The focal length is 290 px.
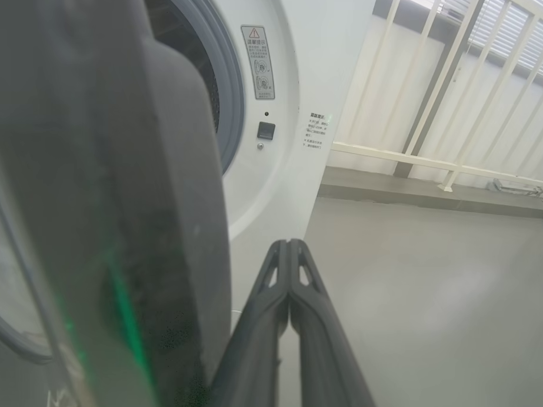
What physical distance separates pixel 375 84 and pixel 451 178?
0.672 m

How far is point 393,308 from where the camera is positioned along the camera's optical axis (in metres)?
0.775

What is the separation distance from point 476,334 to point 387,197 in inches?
29.51

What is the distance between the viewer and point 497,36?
1133 millimetres

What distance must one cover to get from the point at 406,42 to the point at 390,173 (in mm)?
672

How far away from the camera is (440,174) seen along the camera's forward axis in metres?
1.555

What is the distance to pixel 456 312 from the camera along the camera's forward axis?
0.800m

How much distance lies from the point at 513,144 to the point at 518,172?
8.66 inches

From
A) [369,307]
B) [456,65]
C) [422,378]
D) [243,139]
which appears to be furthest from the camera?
[456,65]

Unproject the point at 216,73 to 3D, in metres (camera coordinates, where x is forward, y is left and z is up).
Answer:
(0.335, 0.062, 0.148)

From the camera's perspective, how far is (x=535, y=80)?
1243 mm

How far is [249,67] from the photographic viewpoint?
0.338 metres

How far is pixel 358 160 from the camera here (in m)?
1.522

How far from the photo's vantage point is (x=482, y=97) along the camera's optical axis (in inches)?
50.84

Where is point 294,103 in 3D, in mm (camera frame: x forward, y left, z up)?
(364, -29, 126)

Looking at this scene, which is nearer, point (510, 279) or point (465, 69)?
point (510, 279)

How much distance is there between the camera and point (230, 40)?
0.320 m

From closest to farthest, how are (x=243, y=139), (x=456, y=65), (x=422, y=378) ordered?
(x=243, y=139), (x=422, y=378), (x=456, y=65)

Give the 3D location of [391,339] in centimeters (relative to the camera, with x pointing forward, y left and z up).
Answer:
(68.4, -28.7, -32.7)

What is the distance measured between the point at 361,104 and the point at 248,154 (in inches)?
42.38

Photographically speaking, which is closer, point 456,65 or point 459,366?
point 459,366

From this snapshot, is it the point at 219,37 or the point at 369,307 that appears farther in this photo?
the point at 369,307

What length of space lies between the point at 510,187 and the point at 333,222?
1.282 meters
